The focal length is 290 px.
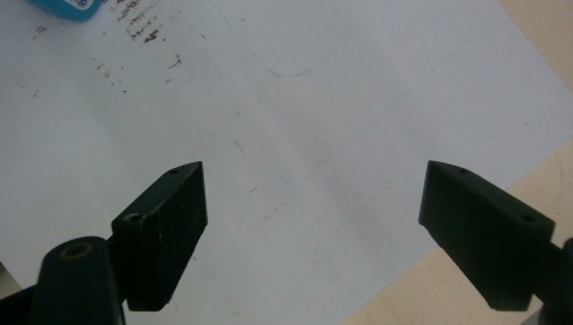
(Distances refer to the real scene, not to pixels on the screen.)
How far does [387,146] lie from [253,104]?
0.127 m

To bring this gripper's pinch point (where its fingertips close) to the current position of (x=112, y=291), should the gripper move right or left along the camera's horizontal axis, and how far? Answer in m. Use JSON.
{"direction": "left", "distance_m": 0.040}

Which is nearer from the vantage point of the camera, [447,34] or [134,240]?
[134,240]

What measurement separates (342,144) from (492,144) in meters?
0.136

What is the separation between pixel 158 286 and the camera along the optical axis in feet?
0.233

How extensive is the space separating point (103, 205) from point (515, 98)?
389mm

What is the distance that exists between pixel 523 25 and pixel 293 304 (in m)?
0.328

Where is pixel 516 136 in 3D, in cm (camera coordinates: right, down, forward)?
(20.9, -2.4, 26.4)

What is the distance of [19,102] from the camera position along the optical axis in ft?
0.884

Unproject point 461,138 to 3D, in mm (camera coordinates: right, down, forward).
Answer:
(159, -21, 265)

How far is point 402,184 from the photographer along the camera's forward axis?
0.871 ft

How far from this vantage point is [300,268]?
0.266 meters

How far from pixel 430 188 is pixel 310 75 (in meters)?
0.191

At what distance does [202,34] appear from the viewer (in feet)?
0.878

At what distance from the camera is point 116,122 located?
26.8 cm

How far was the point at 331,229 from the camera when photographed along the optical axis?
0.873 ft

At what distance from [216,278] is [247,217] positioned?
0.205 feet

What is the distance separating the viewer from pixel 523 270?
0.221ft

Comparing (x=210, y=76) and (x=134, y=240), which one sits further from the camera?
(x=210, y=76)

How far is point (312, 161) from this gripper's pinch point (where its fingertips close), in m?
0.155

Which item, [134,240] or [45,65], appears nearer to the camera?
[134,240]

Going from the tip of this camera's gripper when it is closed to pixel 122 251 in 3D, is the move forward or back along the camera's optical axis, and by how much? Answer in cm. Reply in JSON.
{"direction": "back", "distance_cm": 4.5}

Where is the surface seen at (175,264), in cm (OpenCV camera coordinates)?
(-3.0, 2.7, 7.8)

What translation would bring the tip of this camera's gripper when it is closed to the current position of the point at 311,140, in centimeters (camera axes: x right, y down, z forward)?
(1.4, -2.6, 15.4)

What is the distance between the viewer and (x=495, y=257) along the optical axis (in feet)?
0.236
